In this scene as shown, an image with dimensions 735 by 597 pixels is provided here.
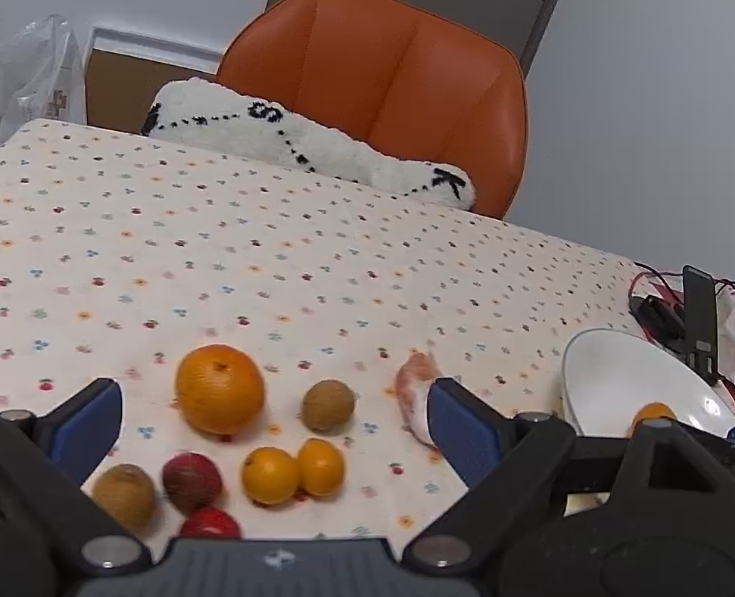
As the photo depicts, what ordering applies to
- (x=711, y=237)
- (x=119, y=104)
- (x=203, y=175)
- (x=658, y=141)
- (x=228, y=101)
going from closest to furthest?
1. (x=203, y=175)
2. (x=228, y=101)
3. (x=711, y=237)
4. (x=658, y=141)
5. (x=119, y=104)

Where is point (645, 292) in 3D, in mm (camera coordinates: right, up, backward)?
(331, 1, -611)

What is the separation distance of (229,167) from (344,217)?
0.11 m

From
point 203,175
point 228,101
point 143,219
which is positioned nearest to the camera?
point 143,219

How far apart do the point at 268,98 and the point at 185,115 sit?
0.14m

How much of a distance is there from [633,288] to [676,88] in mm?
853

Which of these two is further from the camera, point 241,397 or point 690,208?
point 690,208

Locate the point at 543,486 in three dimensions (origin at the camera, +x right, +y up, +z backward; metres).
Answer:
(0.028, -0.030, -0.083)

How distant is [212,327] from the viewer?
1.020 ft

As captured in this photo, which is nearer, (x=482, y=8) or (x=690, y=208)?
(x=690, y=208)

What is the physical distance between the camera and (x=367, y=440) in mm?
290

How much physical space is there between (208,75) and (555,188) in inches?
41.62

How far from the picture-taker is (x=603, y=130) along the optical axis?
1.40 metres

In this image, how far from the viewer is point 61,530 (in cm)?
6.0

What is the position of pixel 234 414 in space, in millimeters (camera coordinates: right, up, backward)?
(-58, -52, -242)

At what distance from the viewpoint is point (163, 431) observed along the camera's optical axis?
24.3 centimetres

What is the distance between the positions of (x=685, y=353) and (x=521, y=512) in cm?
50.5

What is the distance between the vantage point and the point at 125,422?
0.24m

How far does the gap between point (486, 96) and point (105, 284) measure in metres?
0.66

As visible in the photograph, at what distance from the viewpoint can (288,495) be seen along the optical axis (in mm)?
231

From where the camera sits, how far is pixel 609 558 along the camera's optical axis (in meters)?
0.06

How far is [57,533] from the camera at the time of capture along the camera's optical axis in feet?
0.20
